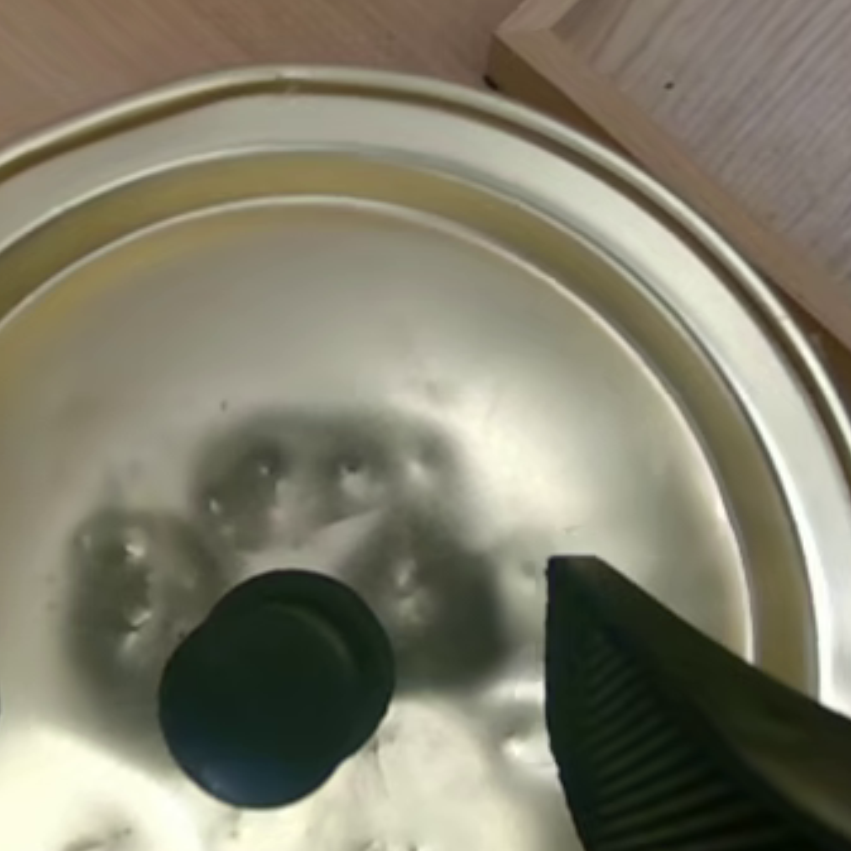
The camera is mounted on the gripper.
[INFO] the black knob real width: 2 centimeters
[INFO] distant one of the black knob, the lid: The lid
